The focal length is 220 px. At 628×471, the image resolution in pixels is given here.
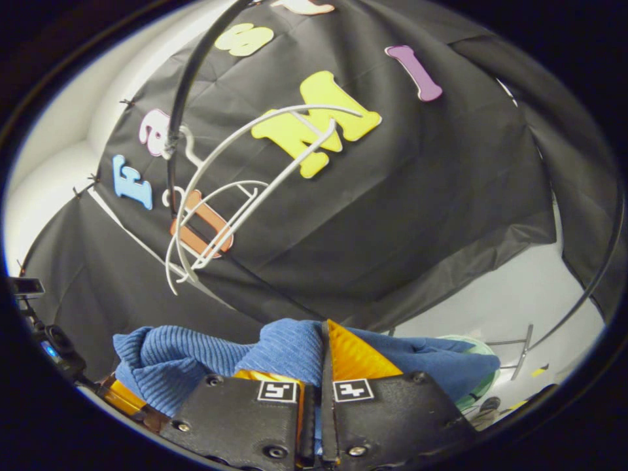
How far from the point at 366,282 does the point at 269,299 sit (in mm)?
510

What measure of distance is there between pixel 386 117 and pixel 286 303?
3.394ft

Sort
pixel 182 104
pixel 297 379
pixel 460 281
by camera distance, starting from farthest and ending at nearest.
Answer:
pixel 460 281
pixel 182 104
pixel 297 379

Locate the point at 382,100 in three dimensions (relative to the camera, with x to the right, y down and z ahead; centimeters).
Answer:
(22.0, -50.1, 52.1)

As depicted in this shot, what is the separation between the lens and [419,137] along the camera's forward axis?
0.592 meters

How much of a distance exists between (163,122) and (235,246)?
68.7cm

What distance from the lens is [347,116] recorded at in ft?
1.806

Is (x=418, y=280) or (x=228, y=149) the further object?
(x=418, y=280)

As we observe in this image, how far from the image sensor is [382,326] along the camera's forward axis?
115.2 cm

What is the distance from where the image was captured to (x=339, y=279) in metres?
0.969

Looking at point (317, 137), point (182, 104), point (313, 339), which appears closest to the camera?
point (313, 339)

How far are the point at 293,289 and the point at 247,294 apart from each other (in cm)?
25.7

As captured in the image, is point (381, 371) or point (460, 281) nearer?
point (381, 371)

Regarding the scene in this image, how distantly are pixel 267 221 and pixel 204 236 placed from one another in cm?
28.6

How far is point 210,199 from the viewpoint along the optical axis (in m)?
0.734

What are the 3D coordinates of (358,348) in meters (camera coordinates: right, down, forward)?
(0.024, 0.069, 0.096)

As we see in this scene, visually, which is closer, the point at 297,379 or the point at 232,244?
the point at 297,379

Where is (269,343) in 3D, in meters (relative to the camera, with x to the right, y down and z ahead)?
(-0.026, 0.071, 0.105)

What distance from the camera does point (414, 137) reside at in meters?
0.589

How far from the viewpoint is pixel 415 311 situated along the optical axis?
108.6 cm

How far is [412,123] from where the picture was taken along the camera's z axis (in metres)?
0.561

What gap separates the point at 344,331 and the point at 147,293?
3.560 ft

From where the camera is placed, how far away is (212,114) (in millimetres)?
556
